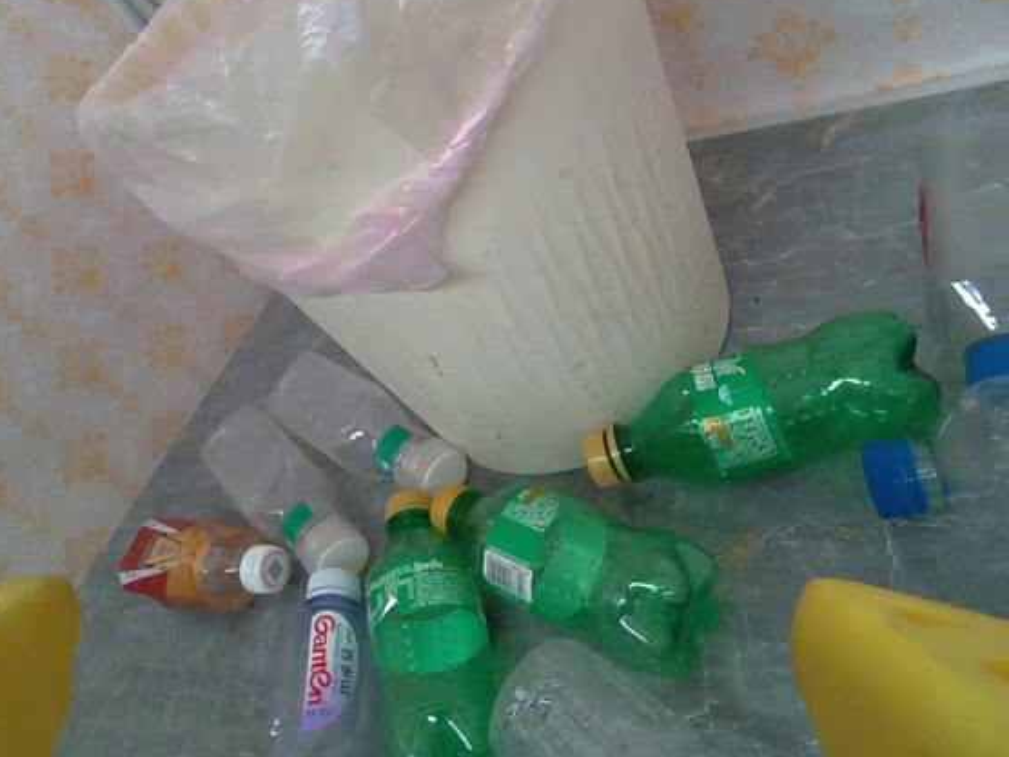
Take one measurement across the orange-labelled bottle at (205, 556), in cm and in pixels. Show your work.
True span ≈ 5.4 cm
Edge pixels: (199, 607), (209, 524)
Span in the image = sqrt((209 - 199)^2 + (607 - 524)^2) = 84 px
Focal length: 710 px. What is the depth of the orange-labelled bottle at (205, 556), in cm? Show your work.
Distance = focal length * true span / span in the image = 710 * 5.4 / 84 = 45.6 cm
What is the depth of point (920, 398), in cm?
30.5
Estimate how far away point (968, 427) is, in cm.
27.7
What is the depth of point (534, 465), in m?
0.425
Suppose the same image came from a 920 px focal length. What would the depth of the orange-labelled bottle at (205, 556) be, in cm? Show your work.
Distance = focal length * true span / span in the image = 920 * 5.4 / 84 = 59.1 cm
